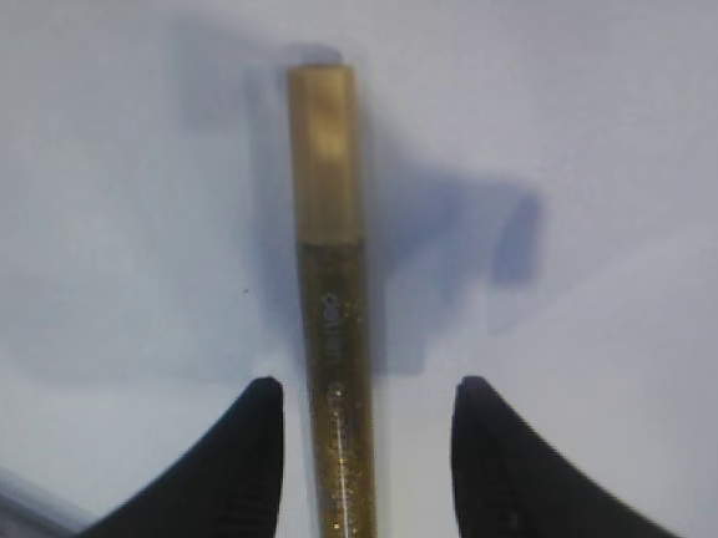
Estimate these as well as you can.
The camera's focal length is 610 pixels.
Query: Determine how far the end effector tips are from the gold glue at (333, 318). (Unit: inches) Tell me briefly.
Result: Around 0.8 inches, I'd say.
